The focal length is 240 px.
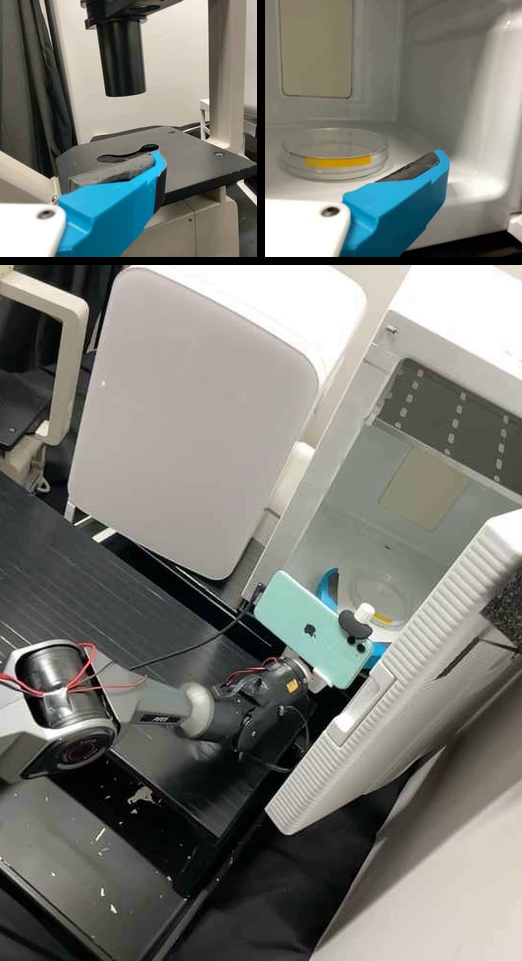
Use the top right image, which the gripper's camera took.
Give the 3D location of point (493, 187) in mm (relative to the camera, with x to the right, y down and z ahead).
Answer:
(73, 43, 174)

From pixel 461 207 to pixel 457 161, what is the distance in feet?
0.201

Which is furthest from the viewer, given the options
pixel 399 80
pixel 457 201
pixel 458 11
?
pixel 399 80

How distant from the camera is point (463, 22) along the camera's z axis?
22.4cm

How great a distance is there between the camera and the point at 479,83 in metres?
0.200

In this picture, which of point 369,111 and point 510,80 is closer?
point 510,80

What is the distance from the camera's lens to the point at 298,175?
0.183 metres

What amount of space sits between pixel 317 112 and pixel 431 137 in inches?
7.19

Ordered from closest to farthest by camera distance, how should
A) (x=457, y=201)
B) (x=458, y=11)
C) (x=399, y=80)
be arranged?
(x=457, y=201), (x=458, y=11), (x=399, y=80)

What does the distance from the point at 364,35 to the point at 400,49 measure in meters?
0.056

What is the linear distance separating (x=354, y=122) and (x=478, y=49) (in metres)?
0.225

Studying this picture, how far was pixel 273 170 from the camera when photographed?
0.193 metres

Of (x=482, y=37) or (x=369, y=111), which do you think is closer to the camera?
(x=482, y=37)

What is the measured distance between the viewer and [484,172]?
188 millimetres

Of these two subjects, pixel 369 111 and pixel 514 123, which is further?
pixel 369 111

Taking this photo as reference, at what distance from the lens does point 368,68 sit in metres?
0.370

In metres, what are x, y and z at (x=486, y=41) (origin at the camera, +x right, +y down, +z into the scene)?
(0.076, -0.070, 0.193)

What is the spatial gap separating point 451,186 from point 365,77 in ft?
0.811

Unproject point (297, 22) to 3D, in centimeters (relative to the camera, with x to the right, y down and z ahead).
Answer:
(-12.8, -14.2, 33.0)

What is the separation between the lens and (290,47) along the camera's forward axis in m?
0.337

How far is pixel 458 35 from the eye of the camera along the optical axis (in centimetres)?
23.2

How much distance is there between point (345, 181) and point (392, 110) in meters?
0.230

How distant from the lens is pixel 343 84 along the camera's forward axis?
369 mm
